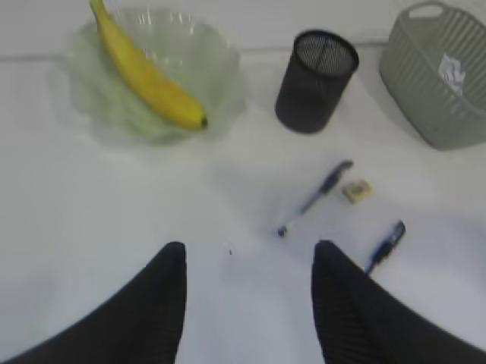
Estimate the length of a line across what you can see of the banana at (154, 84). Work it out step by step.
Real size ≈ 18.4 cm
Endpoints: (97, 23), (197, 129)
Size in the image = √((197 − 97)² + (129 − 23)²) = 146 px
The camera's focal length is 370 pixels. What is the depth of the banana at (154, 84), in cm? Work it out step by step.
Distance from the camera = focal length × real size ÷ size in the image = 370 × 18.4 ÷ 146 = 46.6 cm
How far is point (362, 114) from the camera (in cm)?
55.7
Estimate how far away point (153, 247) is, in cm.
39.1
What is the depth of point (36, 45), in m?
0.509
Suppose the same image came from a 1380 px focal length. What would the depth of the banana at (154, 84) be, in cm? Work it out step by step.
Distance from the camera = focal length × real size ÷ size in the image = 1380 × 18.4 ÷ 146 = 173.9 cm
